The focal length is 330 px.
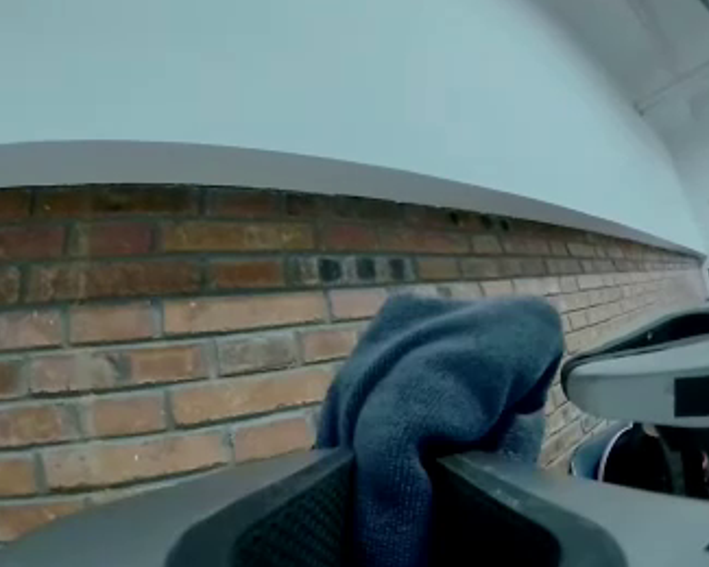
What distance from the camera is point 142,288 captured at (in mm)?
407

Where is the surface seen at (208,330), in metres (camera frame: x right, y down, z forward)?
(-0.200, 0.063, 0.431)

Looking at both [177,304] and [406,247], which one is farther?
[406,247]

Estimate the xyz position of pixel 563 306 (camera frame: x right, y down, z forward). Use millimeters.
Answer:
(601, 64, 839)

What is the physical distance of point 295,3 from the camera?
0.428 m

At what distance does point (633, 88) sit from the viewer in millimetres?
2013

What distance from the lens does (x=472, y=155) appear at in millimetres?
550

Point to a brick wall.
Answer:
(68, 371)

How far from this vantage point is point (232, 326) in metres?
0.448

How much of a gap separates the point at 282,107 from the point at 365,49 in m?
0.217

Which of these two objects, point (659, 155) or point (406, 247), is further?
point (659, 155)

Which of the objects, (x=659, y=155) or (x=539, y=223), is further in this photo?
(x=659, y=155)

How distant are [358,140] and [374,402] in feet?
1.315

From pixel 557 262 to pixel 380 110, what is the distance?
735 millimetres

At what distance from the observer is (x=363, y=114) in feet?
1.454

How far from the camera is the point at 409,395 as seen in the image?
0.102 metres

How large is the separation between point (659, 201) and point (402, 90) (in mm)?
1883

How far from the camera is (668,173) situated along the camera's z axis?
1.947m
